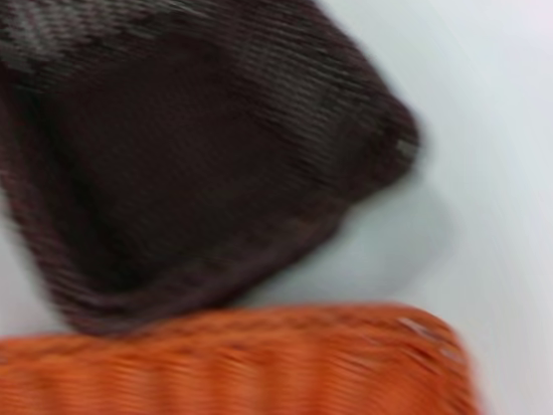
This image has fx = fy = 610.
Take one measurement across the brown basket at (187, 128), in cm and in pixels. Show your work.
Physical size ≈ 20.4 cm
Edges: (2, 184), (330, 24)
Apparent size = √((330 − 2)² + (184 − 24)²) = 365 px
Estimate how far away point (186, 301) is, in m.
0.278
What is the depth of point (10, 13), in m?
0.424
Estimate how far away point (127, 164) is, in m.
0.417
